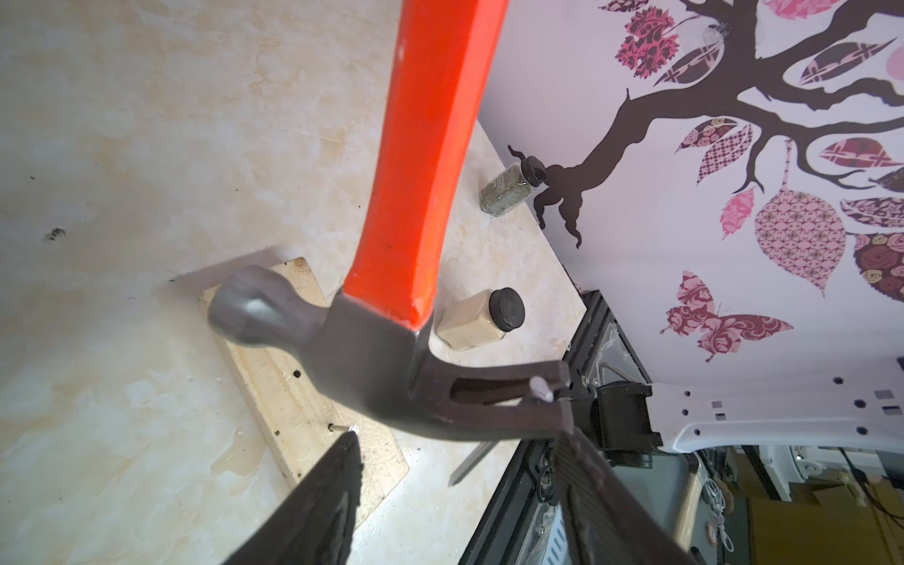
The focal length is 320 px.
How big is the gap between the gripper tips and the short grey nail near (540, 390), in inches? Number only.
1.2
